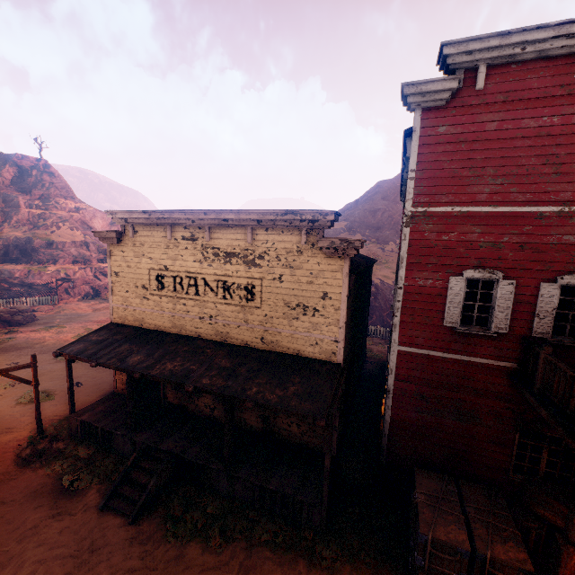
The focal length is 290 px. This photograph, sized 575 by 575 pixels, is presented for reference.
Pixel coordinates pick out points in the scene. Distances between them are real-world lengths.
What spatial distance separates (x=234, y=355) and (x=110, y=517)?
5596 mm

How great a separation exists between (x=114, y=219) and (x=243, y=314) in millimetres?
6580

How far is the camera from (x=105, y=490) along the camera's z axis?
9117 millimetres

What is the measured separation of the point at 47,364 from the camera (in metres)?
17.7

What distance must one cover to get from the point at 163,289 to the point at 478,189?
10.8m

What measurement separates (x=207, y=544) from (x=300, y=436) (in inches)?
152

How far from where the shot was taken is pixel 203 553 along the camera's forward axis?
24.2 feet

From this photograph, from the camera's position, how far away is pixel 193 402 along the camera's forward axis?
37.6ft

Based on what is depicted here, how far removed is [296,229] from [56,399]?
14.5 meters

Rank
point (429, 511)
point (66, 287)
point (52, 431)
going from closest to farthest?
point (429, 511), point (52, 431), point (66, 287)

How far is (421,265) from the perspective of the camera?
8.05 metres

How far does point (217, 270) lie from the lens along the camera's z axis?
1031 centimetres

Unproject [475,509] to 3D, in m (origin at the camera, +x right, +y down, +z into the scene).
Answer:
(4.54, 5.36, 6.93)

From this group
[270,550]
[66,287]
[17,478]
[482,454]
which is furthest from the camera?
[66,287]

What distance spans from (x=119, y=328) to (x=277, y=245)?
25.4ft

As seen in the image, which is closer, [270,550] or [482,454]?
[270,550]

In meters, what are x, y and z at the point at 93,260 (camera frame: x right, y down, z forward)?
(-26.94, -3.81, 40.00)

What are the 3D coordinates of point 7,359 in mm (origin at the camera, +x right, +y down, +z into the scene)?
(-17476, 4516, 17953)

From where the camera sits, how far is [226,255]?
1009 centimetres

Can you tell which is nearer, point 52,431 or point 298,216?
point 298,216

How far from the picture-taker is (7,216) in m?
40.8

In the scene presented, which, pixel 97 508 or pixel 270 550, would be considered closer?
pixel 270 550

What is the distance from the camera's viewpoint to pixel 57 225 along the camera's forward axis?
140ft
